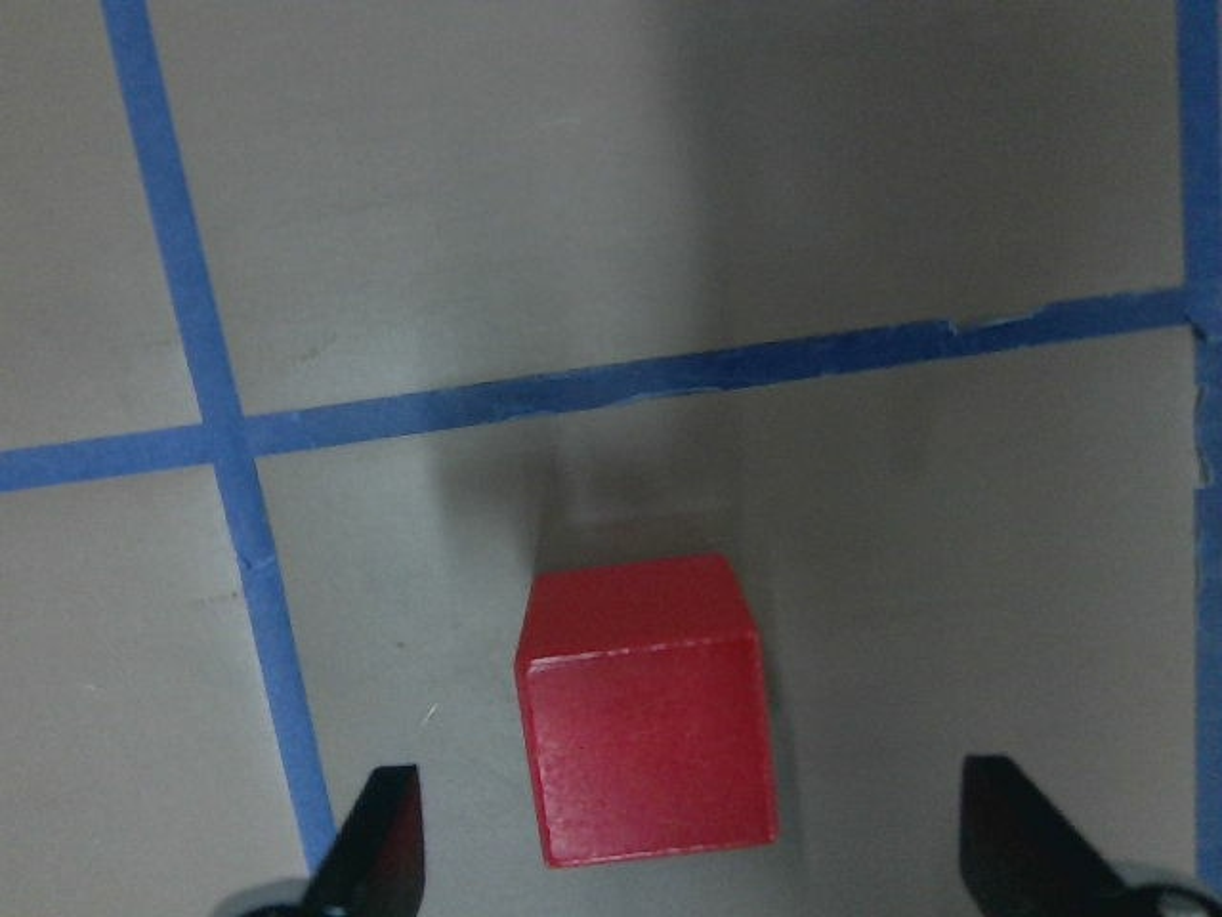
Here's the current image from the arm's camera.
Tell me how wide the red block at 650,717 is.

That'd be about 0.050 m.

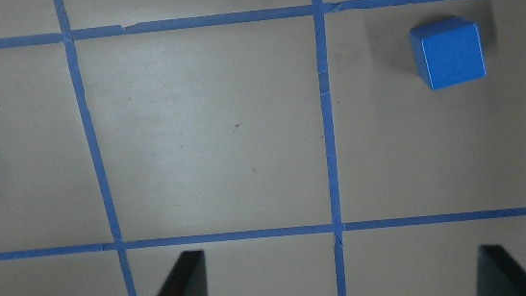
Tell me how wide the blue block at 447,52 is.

That'd be about 0.061 m.

